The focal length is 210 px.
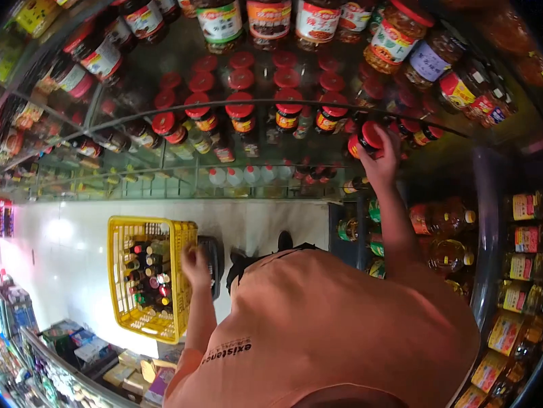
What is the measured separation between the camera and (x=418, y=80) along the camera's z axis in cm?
23.4

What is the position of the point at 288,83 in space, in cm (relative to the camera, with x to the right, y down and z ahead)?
(4.4, -29.0, 44.1)

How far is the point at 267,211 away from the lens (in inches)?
60.72

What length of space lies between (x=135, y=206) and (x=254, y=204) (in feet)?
3.418

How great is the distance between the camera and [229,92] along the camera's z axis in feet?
1.528

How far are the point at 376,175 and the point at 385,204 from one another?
0.065 metres

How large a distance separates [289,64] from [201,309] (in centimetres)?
65.2

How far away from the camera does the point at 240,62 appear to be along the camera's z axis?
17.75 inches

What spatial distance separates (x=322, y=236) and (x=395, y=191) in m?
1.166

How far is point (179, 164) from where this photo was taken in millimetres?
878

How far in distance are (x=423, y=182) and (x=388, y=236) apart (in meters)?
0.325

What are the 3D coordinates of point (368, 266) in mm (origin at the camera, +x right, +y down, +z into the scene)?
(489, 308, 937)

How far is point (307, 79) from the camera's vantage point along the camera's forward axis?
43.5 centimetres

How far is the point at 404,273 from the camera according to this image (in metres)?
0.304

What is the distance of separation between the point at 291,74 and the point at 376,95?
0.843 ft

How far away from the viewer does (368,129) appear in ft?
1.280

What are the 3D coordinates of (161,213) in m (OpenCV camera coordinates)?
(-0.899, 0.075, 1.535)

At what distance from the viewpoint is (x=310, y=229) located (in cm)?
154.0
